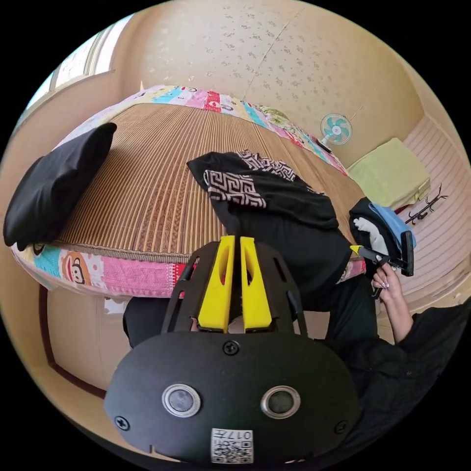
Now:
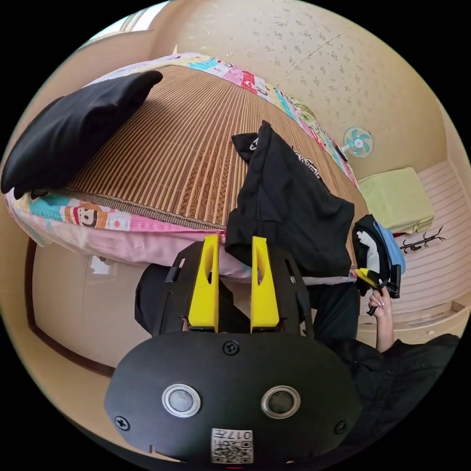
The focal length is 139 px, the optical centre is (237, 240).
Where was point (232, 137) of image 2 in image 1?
[188, 162]
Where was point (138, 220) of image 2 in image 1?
[108, 260]
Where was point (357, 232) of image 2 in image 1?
[354, 220]
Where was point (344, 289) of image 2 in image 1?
[353, 285]
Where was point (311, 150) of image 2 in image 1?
[285, 152]
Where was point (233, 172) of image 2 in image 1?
[188, 198]
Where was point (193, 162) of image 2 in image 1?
[149, 199]
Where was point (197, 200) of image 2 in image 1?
[153, 234]
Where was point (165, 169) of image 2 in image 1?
[125, 212]
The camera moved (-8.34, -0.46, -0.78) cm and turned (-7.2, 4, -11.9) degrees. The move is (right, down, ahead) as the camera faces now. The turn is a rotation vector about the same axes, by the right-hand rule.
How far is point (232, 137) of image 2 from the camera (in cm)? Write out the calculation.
Match in image 1: (188, 162)
Lens distortion: too large to triangulate
Depth by eye: about 26.8 cm
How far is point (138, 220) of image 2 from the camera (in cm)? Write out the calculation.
Match in image 1: (108, 260)
Lens distortion: too large to triangulate
Depth by eye: about 15.0 cm
